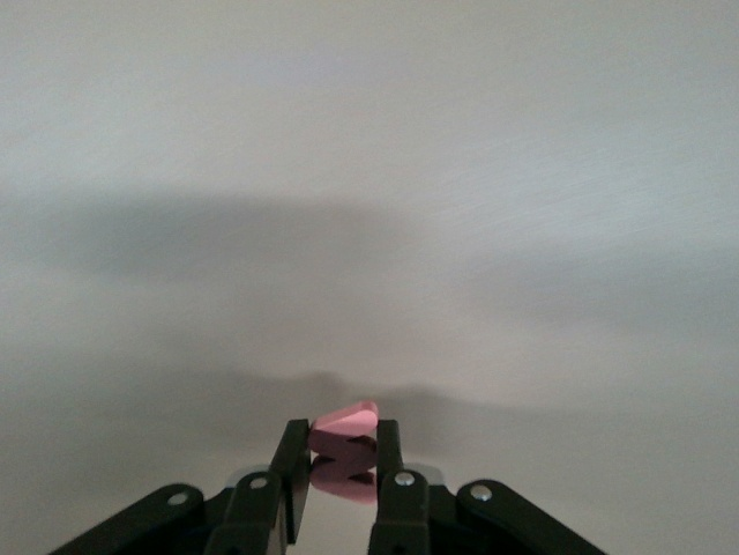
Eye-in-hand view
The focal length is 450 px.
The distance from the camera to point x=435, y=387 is 0.19 metres.
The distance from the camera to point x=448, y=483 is 0.19 metres.
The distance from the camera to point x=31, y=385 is 0.19 metres.
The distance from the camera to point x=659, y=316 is 0.18 metres.
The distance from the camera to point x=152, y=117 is 0.18 metres.
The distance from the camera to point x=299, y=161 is 0.18 metres.
